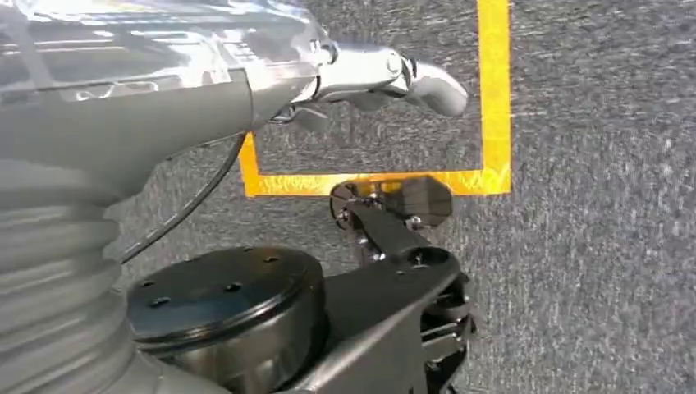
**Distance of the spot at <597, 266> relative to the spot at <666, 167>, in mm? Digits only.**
89

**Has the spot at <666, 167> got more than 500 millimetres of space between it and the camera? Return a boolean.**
false

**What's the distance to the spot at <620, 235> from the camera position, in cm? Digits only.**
27

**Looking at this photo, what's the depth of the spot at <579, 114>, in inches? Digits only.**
10

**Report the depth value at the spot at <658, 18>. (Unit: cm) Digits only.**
24

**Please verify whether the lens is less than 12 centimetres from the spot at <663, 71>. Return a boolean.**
false

